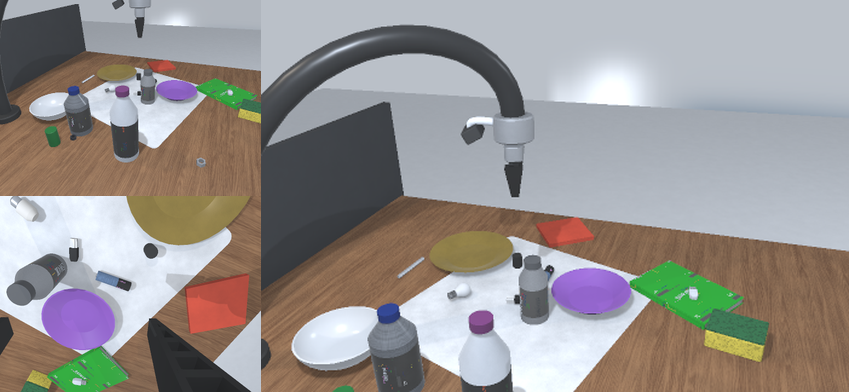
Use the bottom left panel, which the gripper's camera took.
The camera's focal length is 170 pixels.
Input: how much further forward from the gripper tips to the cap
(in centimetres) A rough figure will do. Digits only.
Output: 18
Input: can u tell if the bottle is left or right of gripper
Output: left
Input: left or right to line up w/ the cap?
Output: right
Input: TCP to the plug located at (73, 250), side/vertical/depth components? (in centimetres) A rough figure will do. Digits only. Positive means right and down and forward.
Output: -5, -1, 20
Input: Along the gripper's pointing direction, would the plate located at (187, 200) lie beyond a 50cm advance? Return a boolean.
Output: false
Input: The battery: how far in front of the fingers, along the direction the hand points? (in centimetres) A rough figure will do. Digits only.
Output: 19
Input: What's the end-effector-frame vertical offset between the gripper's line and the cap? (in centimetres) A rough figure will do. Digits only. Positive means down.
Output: -1
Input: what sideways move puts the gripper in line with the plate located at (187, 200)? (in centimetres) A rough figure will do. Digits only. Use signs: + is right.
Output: 13
